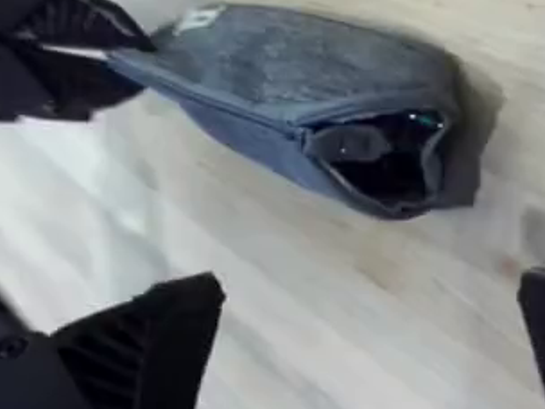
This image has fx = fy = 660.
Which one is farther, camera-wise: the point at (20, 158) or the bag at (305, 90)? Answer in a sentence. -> Of the pair the point at (20, 158) and the bag at (305, 90), the one farther out is the point at (20, 158).
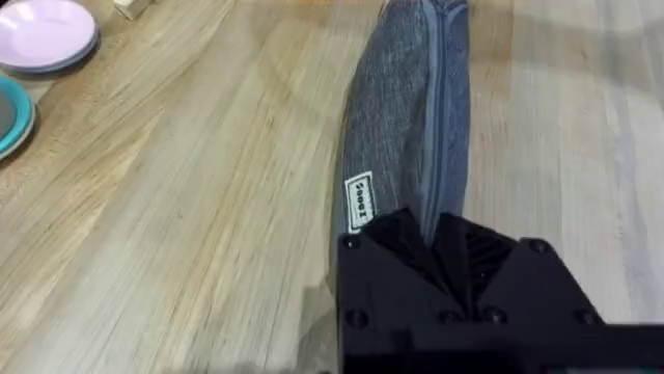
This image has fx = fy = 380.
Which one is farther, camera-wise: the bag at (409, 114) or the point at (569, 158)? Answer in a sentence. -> Of the pair the bag at (409, 114) and the point at (569, 158), the one farther out is the point at (569, 158).
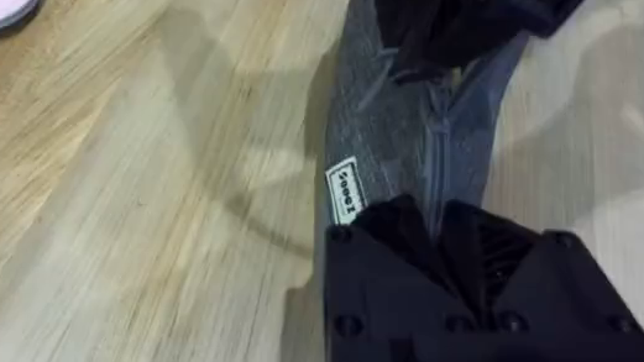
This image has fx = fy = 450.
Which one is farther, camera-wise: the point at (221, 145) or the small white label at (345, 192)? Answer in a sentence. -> Of the pair the point at (221, 145) and the small white label at (345, 192), the one farther out is the point at (221, 145).
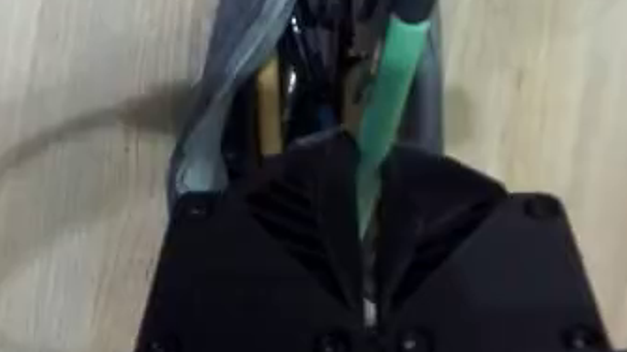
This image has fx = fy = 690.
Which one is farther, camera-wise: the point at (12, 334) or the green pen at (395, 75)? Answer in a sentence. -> Of the pair the point at (12, 334) and the green pen at (395, 75), the one farther out is the point at (12, 334).
